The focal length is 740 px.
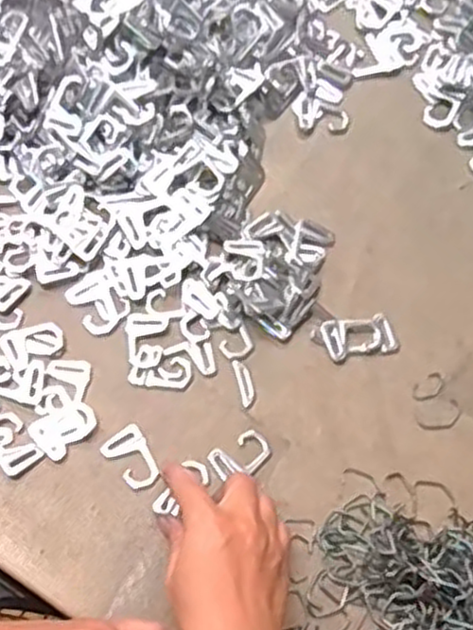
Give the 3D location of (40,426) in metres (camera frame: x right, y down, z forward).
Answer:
(-0.133, 0.075, 0.485)

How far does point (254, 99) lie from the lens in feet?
2.096

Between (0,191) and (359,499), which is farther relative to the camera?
(0,191)

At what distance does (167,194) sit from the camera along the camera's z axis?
0.575 metres

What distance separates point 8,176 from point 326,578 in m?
0.377

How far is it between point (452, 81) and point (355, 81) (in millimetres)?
78

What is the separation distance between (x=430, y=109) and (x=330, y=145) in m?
0.091

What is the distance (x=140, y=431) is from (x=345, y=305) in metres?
0.180

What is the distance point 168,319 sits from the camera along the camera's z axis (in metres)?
0.542

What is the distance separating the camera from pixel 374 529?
490 millimetres

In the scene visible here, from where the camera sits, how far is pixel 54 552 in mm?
450

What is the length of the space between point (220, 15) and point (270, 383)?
1.027 ft

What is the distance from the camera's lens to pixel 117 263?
554mm

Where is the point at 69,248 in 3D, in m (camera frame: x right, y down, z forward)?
(-0.124, -0.047, 0.552)

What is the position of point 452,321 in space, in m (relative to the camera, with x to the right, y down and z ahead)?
(0.156, 0.010, 0.580)

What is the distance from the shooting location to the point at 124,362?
52.2 cm

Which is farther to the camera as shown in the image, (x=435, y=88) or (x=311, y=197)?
(x=435, y=88)

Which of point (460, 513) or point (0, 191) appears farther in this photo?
point (0, 191)

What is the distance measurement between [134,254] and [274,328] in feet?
0.381

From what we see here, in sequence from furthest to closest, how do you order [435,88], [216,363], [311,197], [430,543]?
1. [435,88]
2. [311,197]
3. [216,363]
4. [430,543]

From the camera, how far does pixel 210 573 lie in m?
0.389

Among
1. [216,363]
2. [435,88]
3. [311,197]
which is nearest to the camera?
[216,363]

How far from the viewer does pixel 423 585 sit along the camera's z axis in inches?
18.28
